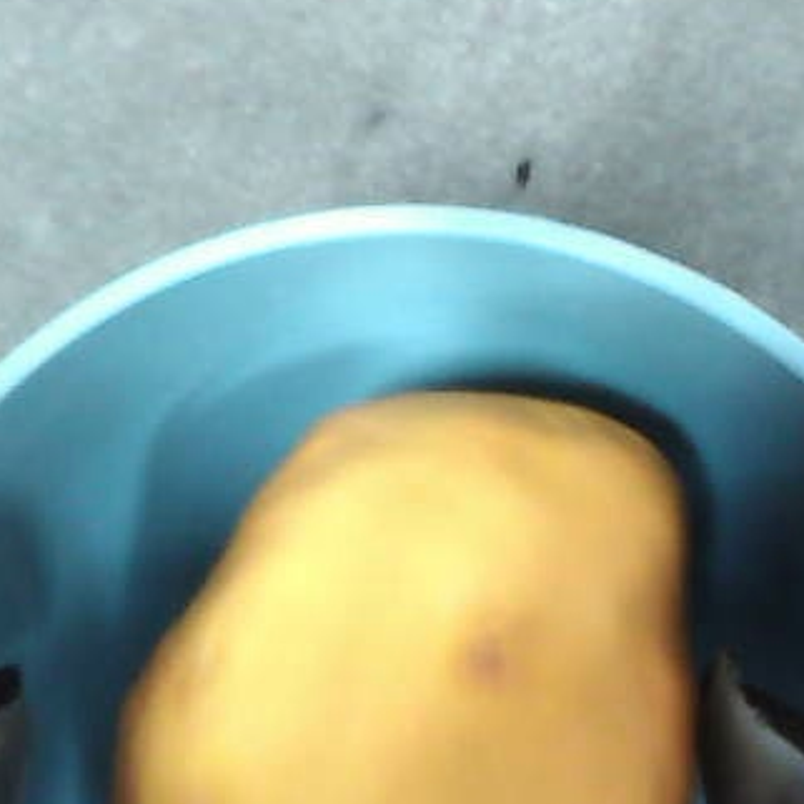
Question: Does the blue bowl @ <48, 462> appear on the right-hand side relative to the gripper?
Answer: No

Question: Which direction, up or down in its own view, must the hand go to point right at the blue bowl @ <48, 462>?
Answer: up

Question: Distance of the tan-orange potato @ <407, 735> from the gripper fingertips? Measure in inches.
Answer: 1.0

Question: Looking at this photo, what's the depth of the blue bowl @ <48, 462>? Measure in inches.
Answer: 5.1

